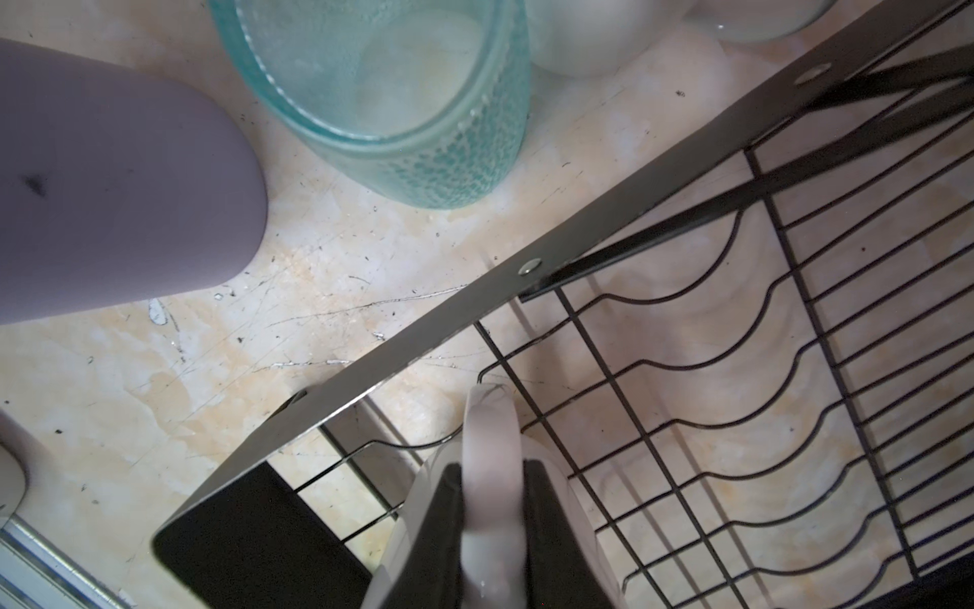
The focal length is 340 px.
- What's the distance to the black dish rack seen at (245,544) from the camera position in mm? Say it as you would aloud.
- one hundred forty-one millimetres
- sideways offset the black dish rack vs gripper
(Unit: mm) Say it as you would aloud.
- one hundred three millimetres to the left
